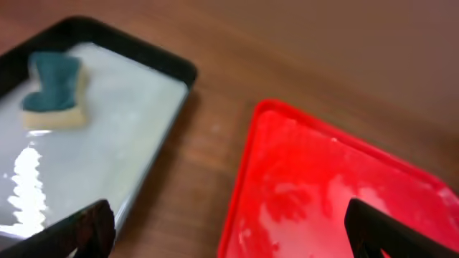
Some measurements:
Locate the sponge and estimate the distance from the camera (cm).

[53, 90], 24.3 cm

